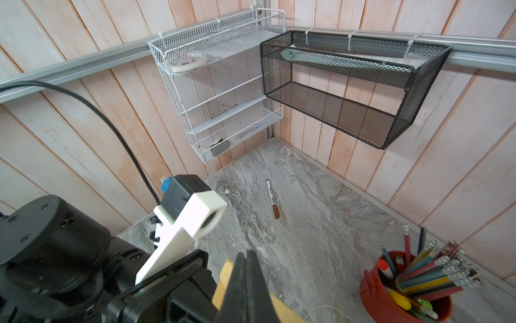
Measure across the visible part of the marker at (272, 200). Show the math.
True size ≈ 14.1 cm
Edges: (267, 178), (277, 218)
Size in pixels = √((277 − 267)² + (218 − 178)²) = 41 px
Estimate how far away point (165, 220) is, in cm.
14.6
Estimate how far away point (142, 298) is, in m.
0.13
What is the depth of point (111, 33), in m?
0.40
